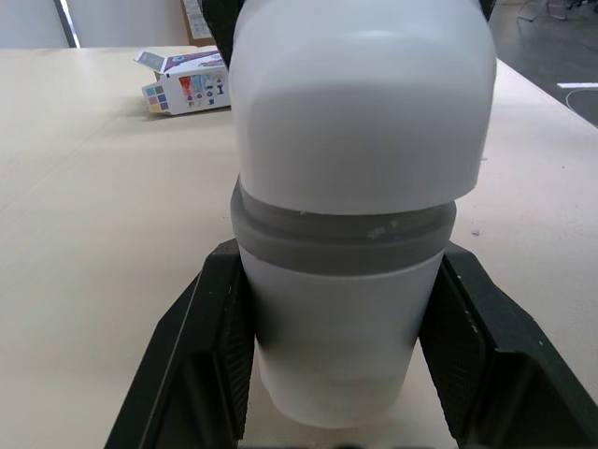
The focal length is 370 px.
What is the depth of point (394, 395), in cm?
9.0
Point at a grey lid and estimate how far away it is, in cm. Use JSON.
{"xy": [339, 245], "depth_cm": 6.0}
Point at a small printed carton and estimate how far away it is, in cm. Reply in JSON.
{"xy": [190, 84], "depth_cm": 30.1}
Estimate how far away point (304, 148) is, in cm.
5.5
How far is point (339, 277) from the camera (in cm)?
6.2
